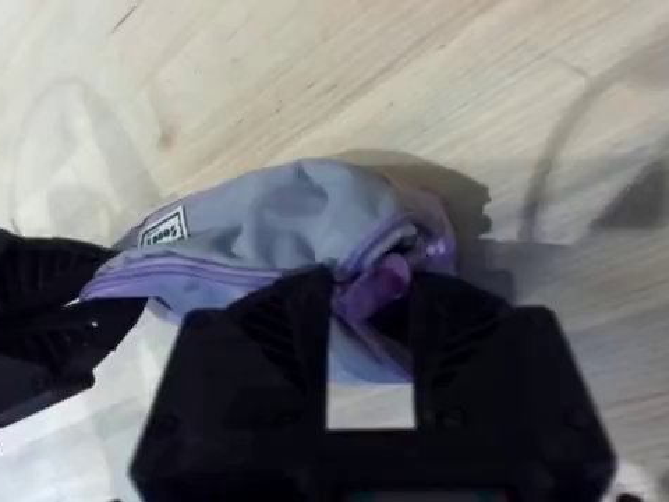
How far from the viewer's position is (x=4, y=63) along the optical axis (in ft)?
1.382

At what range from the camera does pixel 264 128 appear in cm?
29.6

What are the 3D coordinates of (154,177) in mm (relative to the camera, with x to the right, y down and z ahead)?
(-121, -50, 351)

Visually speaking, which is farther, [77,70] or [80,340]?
[77,70]

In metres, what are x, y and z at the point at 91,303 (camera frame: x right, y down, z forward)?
(-0.124, 0.027, 0.269)

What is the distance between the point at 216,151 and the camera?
1.044 feet

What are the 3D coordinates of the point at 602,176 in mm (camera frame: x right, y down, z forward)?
(113, -31, 207)

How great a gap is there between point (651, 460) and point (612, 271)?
85mm

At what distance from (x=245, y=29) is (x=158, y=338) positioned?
22.2 cm

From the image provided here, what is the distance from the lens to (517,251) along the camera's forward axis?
23.1 centimetres

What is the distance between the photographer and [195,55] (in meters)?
0.314

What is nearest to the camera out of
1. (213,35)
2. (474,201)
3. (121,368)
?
(474,201)

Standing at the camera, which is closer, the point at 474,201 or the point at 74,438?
the point at 474,201

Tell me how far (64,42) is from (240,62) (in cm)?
16.6

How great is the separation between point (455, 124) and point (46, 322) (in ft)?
0.728

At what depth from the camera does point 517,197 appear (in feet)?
0.745

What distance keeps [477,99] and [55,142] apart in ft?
1.081

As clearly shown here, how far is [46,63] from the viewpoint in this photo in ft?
1.288

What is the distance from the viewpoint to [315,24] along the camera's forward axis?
26.7cm

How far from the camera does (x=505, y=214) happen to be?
0.231 meters

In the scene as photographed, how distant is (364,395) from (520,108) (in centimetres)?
17.4

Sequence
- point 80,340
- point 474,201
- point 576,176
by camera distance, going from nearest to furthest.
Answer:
point 576,176
point 474,201
point 80,340

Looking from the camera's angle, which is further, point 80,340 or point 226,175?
point 226,175
